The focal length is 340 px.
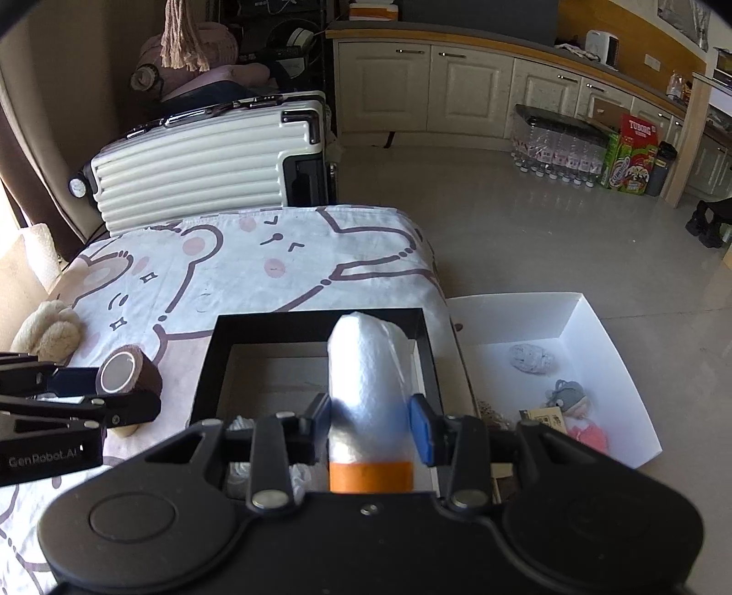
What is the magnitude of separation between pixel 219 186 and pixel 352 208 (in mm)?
247

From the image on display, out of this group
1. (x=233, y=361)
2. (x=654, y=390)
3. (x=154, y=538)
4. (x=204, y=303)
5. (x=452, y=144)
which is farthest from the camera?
(x=452, y=144)

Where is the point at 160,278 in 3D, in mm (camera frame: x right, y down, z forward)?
(-336, -61, 461)

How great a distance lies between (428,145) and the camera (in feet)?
4.314

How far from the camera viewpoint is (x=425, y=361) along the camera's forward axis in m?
0.304

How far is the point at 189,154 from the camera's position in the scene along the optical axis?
0.482 meters

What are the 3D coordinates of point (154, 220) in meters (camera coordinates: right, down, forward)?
(-0.439, -0.193, 0.563)

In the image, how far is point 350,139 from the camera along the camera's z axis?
4.215 ft

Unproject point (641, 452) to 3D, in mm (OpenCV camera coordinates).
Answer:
(383, 194, 345)

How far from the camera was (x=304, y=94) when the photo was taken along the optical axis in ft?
1.856

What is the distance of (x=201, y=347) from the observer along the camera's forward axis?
36.9 cm

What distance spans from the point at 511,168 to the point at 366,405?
137.2 centimetres

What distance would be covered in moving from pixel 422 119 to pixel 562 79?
688mm

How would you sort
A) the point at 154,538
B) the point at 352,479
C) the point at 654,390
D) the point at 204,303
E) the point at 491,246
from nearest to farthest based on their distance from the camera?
the point at 154,538
the point at 352,479
the point at 204,303
the point at 654,390
the point at 491,246

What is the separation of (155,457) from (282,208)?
0.560 m

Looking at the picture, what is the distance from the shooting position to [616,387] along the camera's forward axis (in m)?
0.421

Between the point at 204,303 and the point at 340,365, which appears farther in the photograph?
the point at 204,303

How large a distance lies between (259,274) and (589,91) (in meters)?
1.611

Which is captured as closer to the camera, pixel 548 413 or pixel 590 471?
pixel 590 471

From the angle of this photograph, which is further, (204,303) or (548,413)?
(548,413)

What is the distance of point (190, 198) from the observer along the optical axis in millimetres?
543

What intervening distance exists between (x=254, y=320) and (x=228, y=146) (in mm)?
358

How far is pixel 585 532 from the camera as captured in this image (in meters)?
0.041
